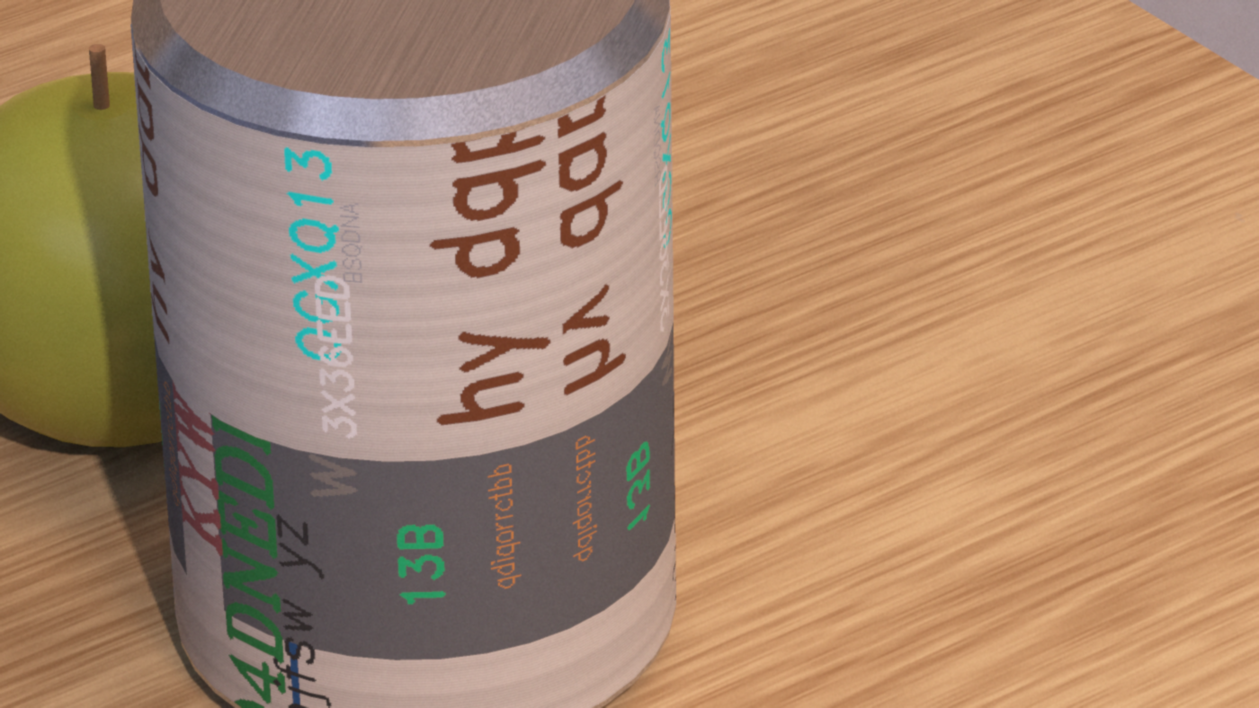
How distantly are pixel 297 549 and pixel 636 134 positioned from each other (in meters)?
0.076

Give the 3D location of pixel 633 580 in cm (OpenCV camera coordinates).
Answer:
(0.1, 3.2, 73.2)

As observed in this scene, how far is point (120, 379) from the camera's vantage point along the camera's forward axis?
77.3 centimetres

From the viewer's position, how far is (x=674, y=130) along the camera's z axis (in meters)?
0.880

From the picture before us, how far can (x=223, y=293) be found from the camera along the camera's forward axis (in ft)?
2.285

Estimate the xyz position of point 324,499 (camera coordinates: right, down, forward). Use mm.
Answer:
(-42, 20, 706)

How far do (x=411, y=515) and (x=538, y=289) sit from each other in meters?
0.038

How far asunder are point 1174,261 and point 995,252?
0.097 feet

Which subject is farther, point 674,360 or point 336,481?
point 674,360

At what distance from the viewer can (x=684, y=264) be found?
0.844m

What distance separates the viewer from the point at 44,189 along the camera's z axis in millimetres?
770

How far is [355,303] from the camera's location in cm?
68.7

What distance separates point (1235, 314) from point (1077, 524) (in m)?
0.065

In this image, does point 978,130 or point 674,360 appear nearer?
point 674,360

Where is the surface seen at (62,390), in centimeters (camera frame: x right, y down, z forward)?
(-8.6, 0.6, 77.5)

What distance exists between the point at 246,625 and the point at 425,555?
3.3cm

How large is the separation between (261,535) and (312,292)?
0.145 feet

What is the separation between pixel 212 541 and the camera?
0.725 meters

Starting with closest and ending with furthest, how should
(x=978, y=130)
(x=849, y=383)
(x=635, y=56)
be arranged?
(x=635, y=56), (x=849, y=383), (x=978, y=130)

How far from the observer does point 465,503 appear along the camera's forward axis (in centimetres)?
70.6

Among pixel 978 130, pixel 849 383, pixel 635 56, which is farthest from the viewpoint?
pixel 978 130

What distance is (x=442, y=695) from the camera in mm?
723

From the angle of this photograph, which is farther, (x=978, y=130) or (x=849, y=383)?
(x=978, y=130)
